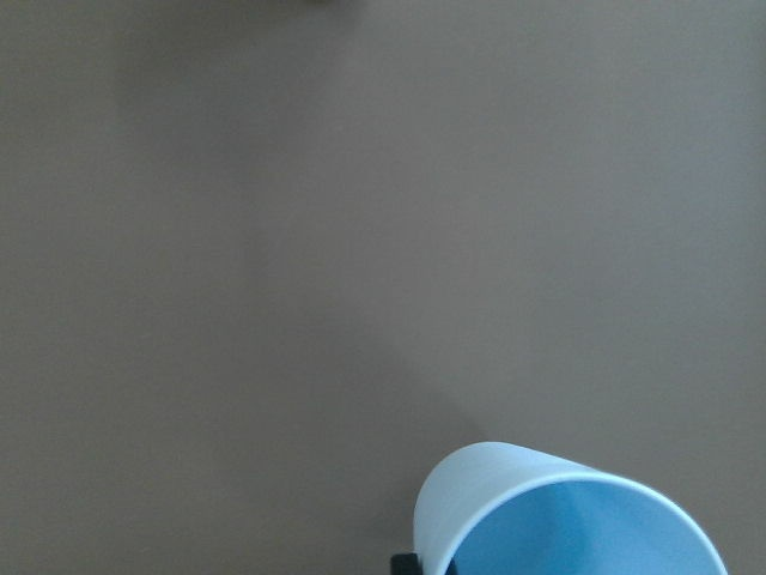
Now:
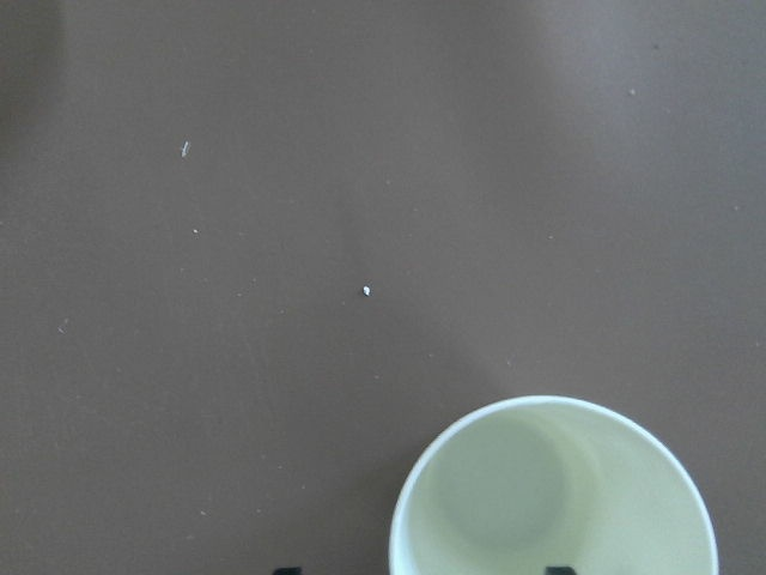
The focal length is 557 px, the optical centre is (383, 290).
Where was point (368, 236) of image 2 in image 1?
out of view
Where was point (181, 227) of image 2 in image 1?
out of view
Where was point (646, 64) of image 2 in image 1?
out of view
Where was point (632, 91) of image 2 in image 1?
out of view
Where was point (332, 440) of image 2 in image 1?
out of view
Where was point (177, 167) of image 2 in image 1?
out of view
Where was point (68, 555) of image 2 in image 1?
out of view
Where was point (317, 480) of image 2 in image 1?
out of view
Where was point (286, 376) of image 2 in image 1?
out of view
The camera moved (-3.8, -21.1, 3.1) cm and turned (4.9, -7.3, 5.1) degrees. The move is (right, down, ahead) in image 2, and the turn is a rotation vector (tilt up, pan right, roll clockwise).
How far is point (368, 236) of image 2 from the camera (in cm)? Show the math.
Match in image 1: out of view, so can't triangulate
Depth ≈ 23.0 cm
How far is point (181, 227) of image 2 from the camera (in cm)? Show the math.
Match in image 1: out of view, so can't triangulate
Depth ≈ 23.4 cm
